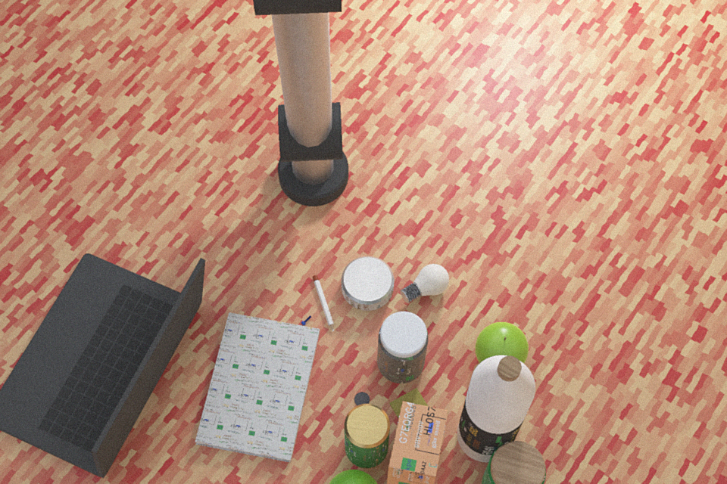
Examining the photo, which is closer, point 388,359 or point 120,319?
point 388,359

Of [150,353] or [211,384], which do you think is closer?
[150,353]

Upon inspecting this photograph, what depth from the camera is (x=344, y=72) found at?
2.035 metres

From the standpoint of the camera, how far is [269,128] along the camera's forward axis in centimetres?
198.3

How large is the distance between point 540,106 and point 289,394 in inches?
27.01

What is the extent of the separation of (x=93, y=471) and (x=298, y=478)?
1.012ft

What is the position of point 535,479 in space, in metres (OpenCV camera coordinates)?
(0.242, 0.335, 1.602)

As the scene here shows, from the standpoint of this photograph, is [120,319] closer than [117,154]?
Yes

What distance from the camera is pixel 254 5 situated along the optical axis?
4.152ft

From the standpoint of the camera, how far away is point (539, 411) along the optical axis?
1764 millimetres

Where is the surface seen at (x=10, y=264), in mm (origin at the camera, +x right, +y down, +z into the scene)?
(-581, 37, 1868)

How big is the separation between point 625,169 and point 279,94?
0.619 m

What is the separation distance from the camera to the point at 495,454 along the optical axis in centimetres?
161.7

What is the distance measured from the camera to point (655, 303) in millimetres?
1844

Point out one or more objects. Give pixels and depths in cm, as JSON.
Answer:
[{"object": "jar", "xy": [402, 347], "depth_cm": 167.0}, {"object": "box", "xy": [416, 445], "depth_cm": 156.6}]

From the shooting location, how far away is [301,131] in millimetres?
1713

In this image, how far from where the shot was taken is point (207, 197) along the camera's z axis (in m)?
1.923

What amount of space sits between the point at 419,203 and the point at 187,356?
0.463 m
